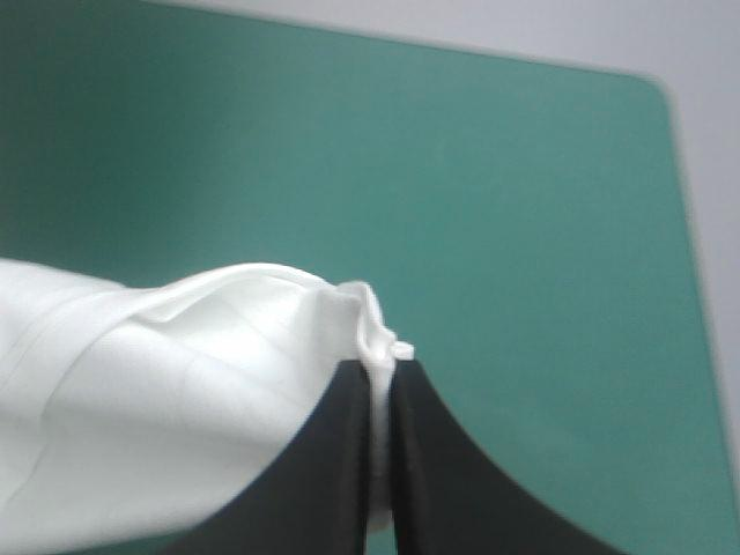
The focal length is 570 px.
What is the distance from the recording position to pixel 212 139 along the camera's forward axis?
19.10 inches

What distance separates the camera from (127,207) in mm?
445

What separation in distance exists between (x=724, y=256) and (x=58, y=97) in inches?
23.33

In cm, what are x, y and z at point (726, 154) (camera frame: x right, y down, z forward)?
(35.5, -9.6, 57.2)

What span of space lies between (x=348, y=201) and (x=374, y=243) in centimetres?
4.3

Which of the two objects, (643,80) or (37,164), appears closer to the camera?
(37,164)

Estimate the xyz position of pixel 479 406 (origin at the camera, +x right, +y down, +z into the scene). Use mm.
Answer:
(81, 114, 419)

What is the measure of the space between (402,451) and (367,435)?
0.039ft

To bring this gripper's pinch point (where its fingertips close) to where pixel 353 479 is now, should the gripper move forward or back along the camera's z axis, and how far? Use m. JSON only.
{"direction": "back", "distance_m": 0.045}

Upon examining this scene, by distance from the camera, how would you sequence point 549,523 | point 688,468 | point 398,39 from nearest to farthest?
1. point 549,523
2. point 688,468
3. point 398,39

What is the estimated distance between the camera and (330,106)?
20.50 inches

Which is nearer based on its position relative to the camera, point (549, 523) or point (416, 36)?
point (549, 523)

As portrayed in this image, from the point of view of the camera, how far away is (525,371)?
436 millimetres

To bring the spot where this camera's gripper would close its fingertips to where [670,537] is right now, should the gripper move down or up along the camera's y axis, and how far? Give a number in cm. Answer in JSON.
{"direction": "down", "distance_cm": 16.6}

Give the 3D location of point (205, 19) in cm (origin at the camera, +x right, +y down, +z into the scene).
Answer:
(-15.5, -22.0, 54.6)

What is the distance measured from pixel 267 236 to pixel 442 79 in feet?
0.793

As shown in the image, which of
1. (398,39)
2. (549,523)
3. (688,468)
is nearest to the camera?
(549,523)

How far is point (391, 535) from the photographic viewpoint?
37.2cm

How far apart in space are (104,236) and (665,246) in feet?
1.533

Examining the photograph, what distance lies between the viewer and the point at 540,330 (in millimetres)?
454

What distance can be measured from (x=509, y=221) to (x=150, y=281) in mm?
295

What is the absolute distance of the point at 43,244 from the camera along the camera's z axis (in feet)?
1.384

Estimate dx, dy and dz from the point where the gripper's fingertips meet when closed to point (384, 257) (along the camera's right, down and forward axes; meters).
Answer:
(0.011, -0.027, 0.338)

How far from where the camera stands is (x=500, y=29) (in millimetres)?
599

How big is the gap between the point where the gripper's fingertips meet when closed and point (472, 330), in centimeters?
33.3

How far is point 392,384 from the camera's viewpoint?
10.6 centimetres

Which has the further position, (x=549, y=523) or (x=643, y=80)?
(x=643, y=80)
